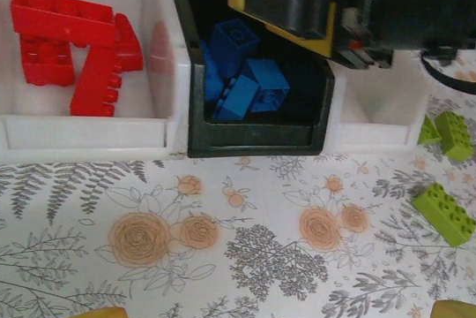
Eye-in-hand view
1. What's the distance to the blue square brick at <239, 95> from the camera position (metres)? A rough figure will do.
Approx. 0.29 metres
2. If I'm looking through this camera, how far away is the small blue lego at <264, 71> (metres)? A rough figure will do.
Approx. 0.32 metres
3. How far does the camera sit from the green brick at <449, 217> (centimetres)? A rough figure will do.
Approx. 35 centimetres
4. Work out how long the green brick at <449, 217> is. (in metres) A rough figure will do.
Approx. 0.06 metres
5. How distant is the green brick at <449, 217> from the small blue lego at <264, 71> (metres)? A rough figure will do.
Approx. 0.23 metres
